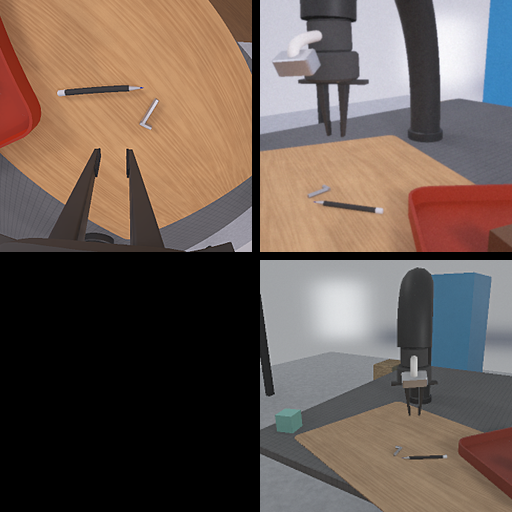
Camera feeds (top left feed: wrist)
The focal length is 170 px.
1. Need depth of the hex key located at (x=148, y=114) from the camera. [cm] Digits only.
21.3
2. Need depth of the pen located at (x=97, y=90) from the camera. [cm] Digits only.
19.7
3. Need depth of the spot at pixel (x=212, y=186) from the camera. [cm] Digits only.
28.3
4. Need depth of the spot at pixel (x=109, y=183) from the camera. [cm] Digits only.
27.6
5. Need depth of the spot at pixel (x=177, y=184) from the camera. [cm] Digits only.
27.8
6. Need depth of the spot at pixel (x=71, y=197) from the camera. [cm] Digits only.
7.2
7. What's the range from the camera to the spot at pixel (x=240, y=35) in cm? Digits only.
64.9
